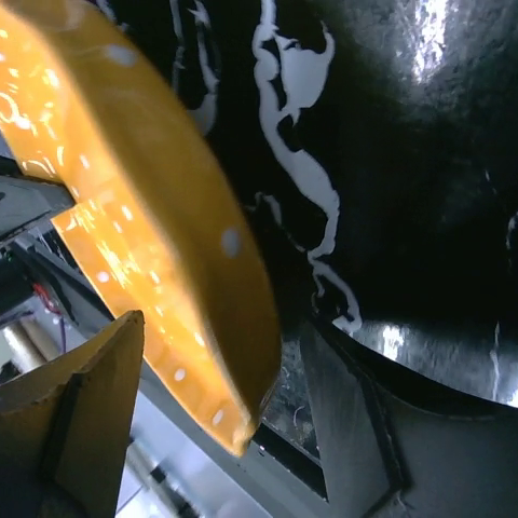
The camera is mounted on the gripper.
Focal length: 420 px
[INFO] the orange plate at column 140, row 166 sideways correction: 0.6 inches left
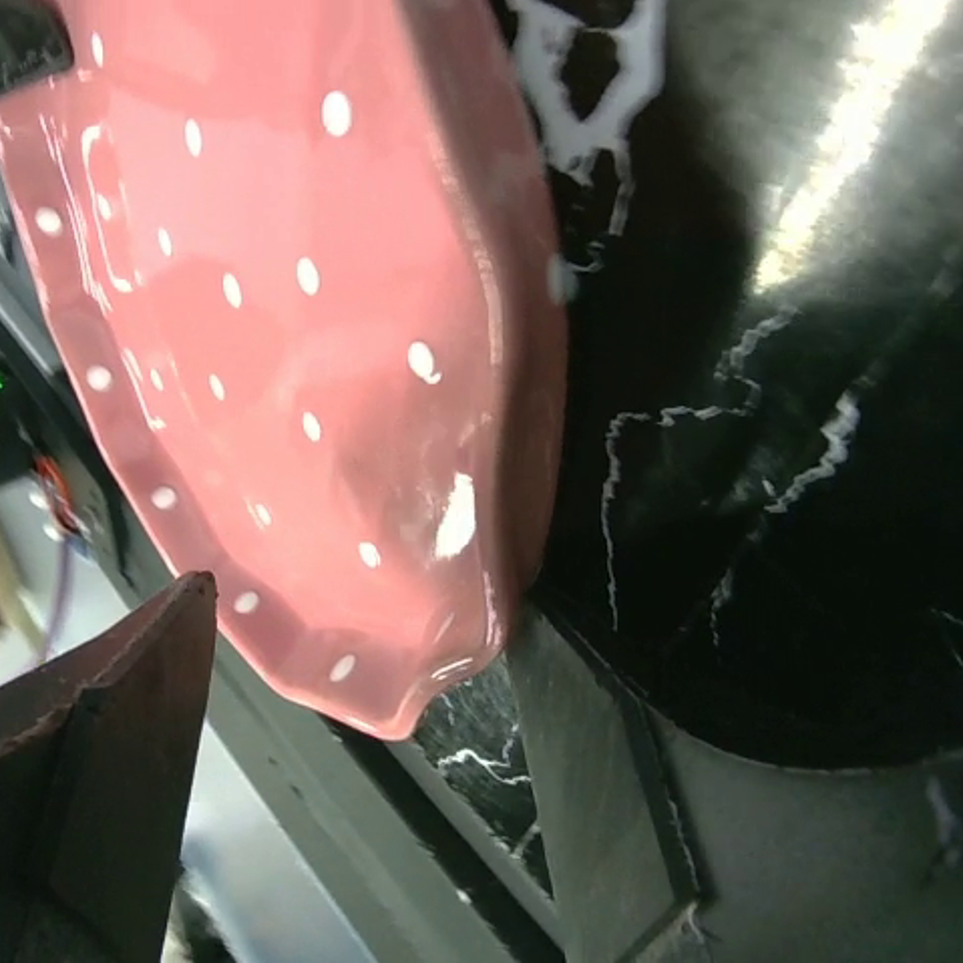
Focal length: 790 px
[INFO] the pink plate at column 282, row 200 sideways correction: 0.5 inches left
